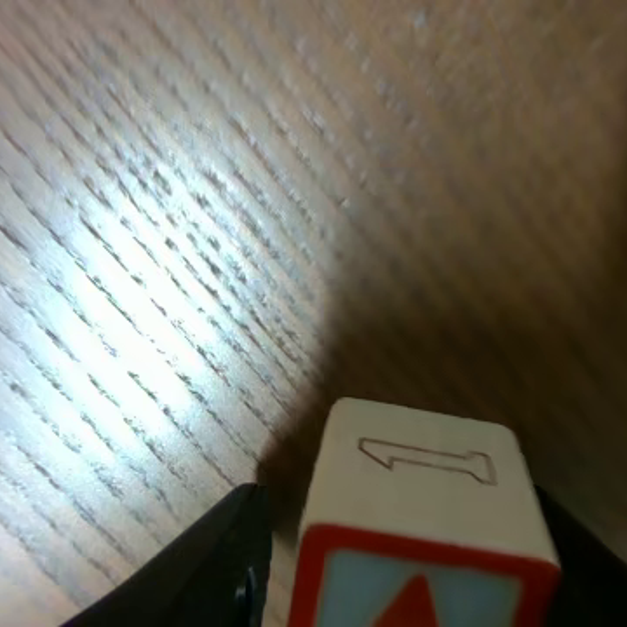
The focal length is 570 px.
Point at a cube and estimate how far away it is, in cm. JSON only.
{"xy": [427, 554], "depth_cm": 6.3}
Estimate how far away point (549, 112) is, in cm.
7.7
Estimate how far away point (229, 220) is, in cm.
8.4
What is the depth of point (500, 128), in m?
0.078
